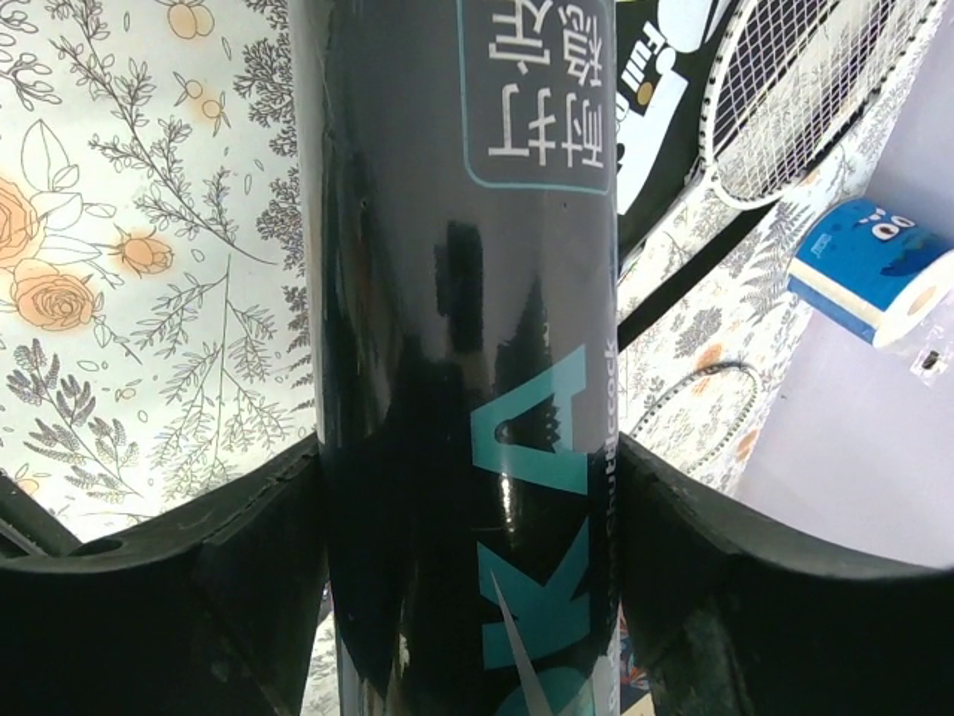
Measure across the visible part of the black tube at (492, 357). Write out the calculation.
Physical size ~ 5.7 cm
Opposite edges: (316, 359), (614, 356)
Size in pixels = sqrt((614 - 316)**2 + (359 - 356)**2) = 298 px
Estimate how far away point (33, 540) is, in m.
0.295
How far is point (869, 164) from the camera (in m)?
0.541
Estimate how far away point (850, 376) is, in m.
0.685
